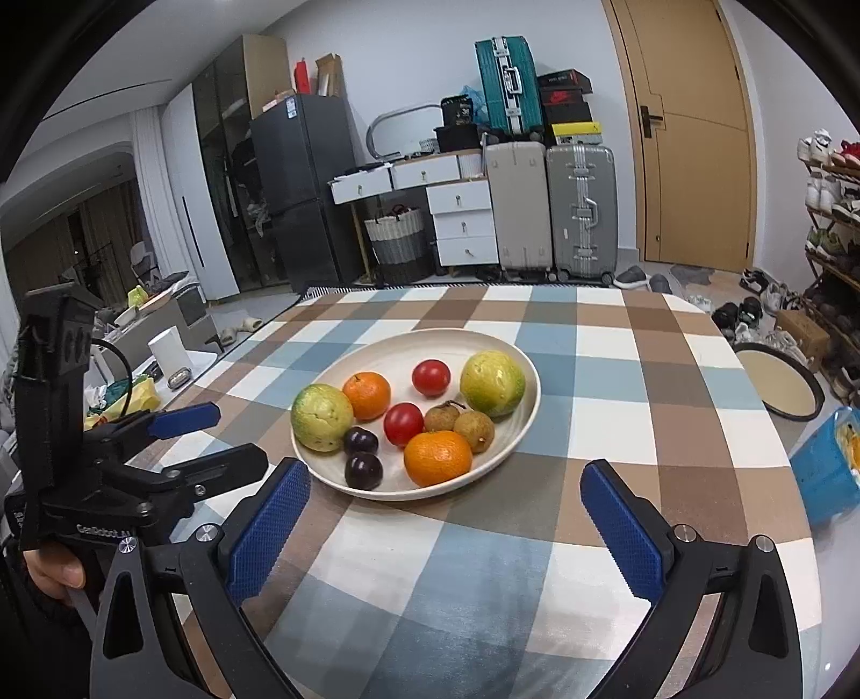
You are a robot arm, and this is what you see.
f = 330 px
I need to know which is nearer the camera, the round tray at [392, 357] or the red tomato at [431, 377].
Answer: red tomato
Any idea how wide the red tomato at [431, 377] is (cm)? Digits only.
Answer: 3
